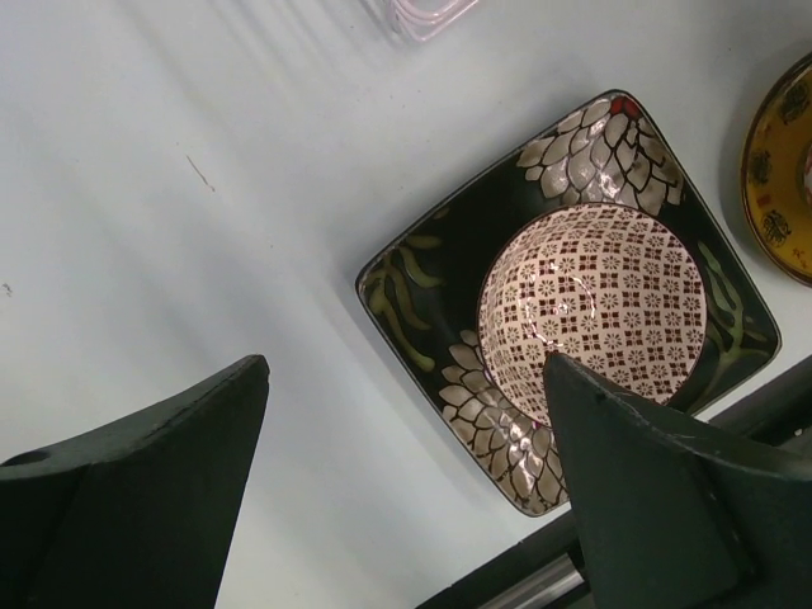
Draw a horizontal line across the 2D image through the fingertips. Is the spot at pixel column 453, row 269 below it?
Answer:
No.
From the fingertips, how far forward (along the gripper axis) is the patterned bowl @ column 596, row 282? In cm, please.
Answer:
Approximately 11.4 cm.
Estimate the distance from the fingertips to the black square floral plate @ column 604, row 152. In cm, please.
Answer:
Approximately 20.6 cm.
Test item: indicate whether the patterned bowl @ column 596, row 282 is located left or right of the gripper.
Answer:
Right.
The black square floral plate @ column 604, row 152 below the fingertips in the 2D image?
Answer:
No.
